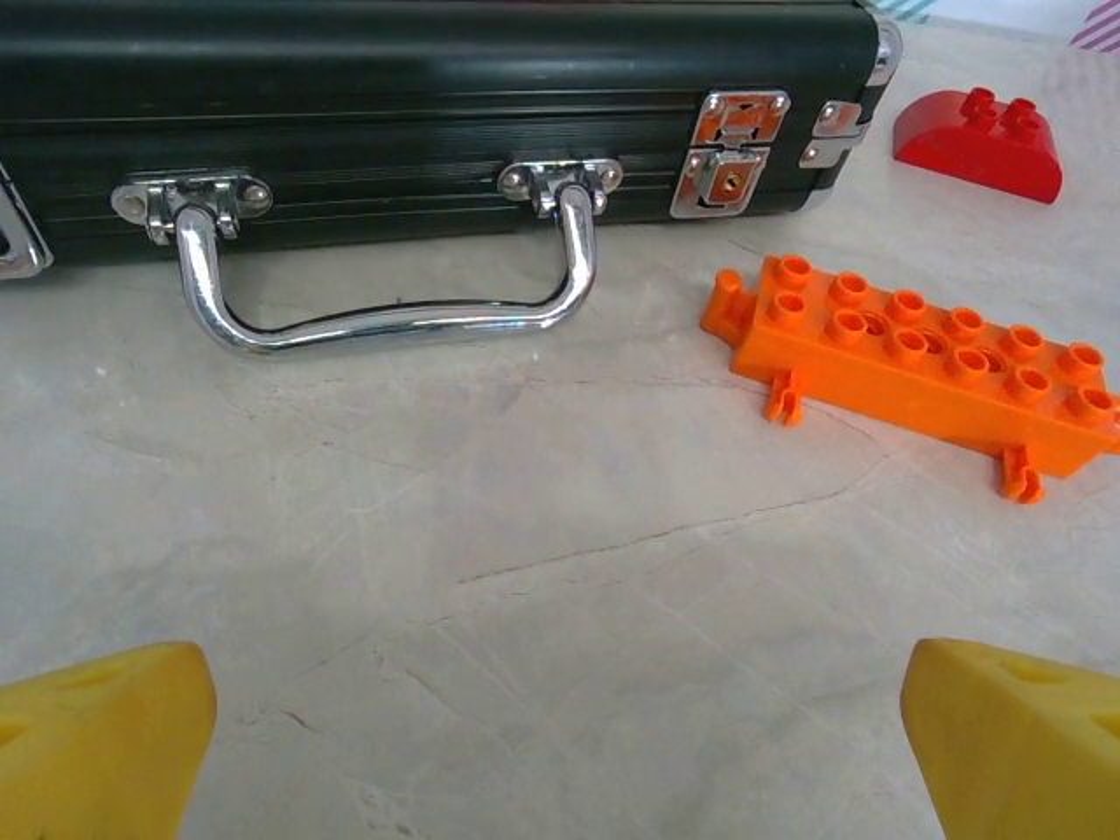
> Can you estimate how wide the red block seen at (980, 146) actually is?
It's about 0.035 metres across.
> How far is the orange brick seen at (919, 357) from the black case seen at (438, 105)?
roughly 0.138 metres
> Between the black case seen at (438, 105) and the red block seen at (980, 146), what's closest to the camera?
The black case.
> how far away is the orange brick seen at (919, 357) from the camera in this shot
The camera is 0.178 metres from the orange brick seen at (919, 357).
